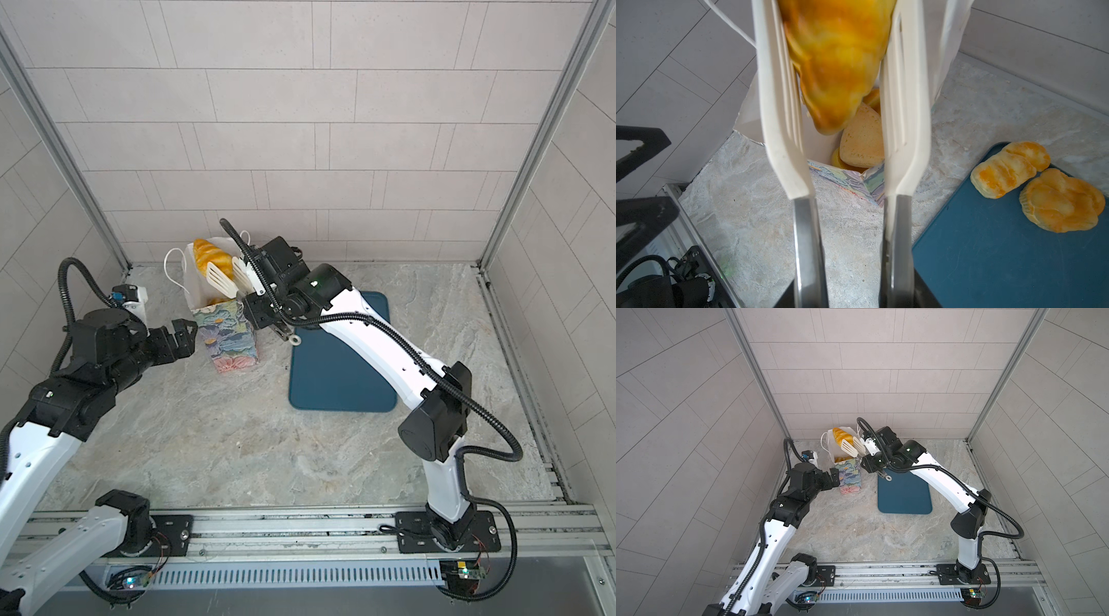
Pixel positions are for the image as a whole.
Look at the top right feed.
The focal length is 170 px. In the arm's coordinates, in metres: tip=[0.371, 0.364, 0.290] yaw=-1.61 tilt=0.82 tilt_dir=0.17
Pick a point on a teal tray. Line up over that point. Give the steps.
Teal tray: pixel (990, 253)
Where the gripper would land: (881, 238)
Gap right in the picture ~ 0.184 m
Gap up in the picture ~ -0.021 m
Picture right, in the arm's axes = (cos(yaw), sin(yaw)) = (cos(-1.61), sin(-1.61)) = (-0.039, -0.999)
Picture up, in the arm's axes = (-sin(yaw), cos(yaw)) = (0.999, -0.039)
Move = gap right * picture right + gap up * picture up = 0.184 * (-0.039, -0.999) + (-0.021) * (0.999, -0.039) = (-0.028, -0.183) m
Goal = tip + move = (0.371, 0.364) + (-0.028, -0.183) = (0.343, 0.181) m
Length of the move = sqrt((-0.028)**2 + (-0.183)**2) = 0.185 m
Lined up already (within 0.02 m)? 0.185 >= 0.02, so no
